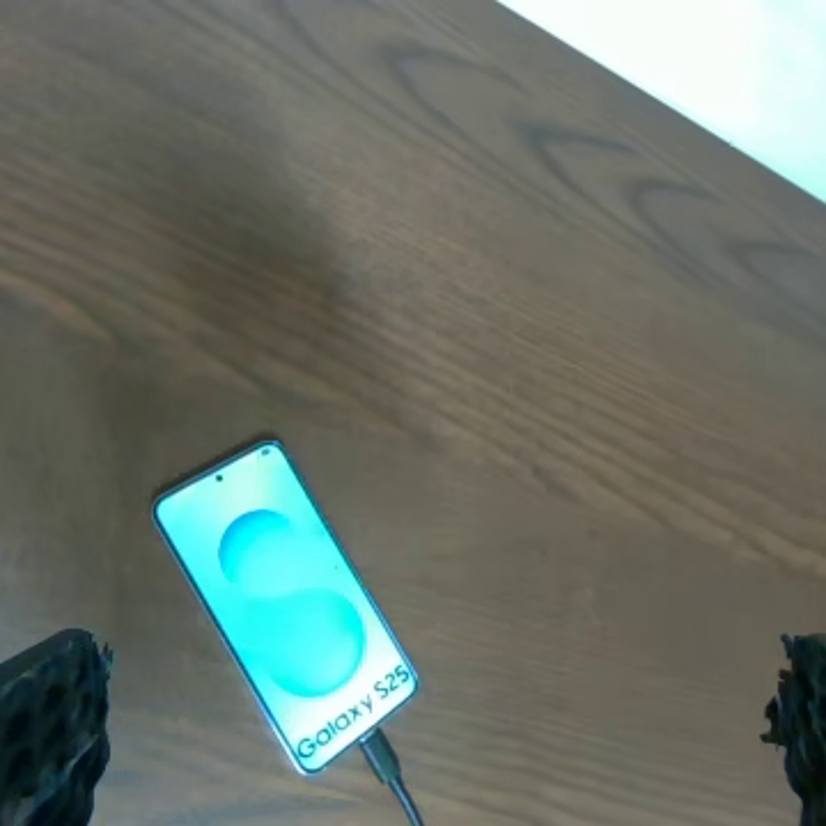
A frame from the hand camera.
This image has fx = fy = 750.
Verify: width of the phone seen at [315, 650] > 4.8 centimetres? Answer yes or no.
Yes.
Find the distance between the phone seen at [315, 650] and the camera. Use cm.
In camera coordinates, the phone seen at [315, 650] has a depth of 35 centimetres.
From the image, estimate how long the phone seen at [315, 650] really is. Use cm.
Lengthwise, the phone seen at [315, 650] comes in at around 15 centimetres.
